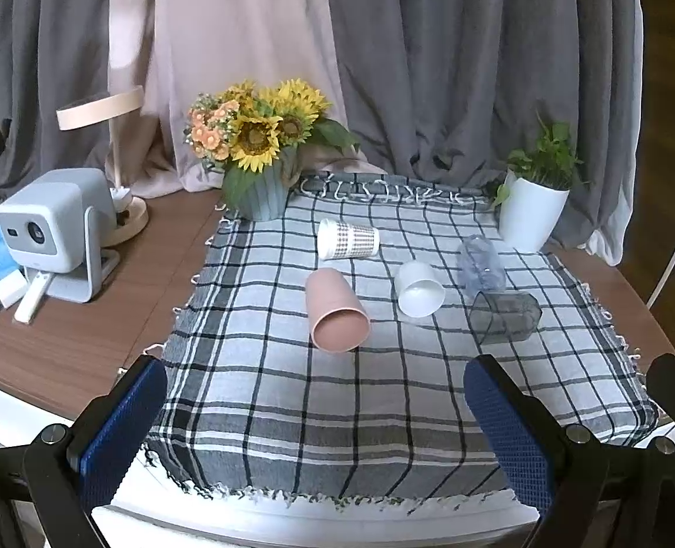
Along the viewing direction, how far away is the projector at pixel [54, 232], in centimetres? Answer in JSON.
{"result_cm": 38.5}
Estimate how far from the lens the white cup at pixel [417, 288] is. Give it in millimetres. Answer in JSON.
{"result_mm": 504}
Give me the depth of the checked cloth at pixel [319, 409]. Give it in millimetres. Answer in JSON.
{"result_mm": 392}
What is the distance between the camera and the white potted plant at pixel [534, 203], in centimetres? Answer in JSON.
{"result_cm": 62.1}
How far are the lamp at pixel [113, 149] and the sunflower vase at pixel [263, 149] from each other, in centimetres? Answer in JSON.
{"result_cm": 41.2}
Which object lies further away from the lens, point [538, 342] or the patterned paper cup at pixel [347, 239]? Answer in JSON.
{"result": "patterned paper cup at pixel [347, 239]"}
